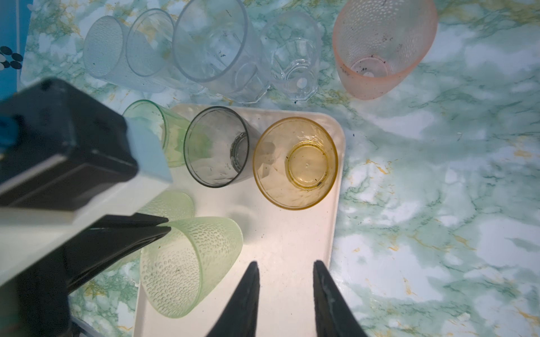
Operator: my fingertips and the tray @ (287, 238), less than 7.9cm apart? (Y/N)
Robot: N.
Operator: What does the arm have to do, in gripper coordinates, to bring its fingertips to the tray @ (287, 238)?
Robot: 0.6cm to the right / 9.7cm down / 11.0cm forward.
